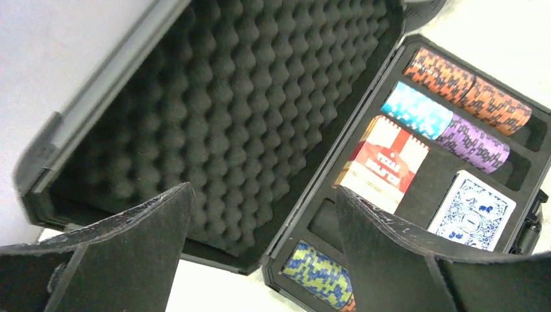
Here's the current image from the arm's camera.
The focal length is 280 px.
The picture puts the spot at pixel (153, 192) at a depth of two hundred two millimetres.
The spot at pixel (410, 212) sits two hundred ninety-six millimetres from the camera.
The z-distance from the camera to the spot at pixel (186, 45) is one hundred seventy-seven millimetres.
The spot at pixel (492, 227) lies at roughly two hundred eighty-eight millimetres from the camera.
Between the spot at pixel (186, 45) and the spot at pixel (410, 212), the distance is two hundred sixty-seven millimetres.
Relative to the camera, the spot at pixel (496, 123) sits at a depth of three hundred six millimetres.
Looking through the camera, the spot at pixel (428, 144) is about three hundred eight millimetres away.
In camera coordinates, the spot at pixel (65, 60) has a depth of three hundred fifteen millimetres.
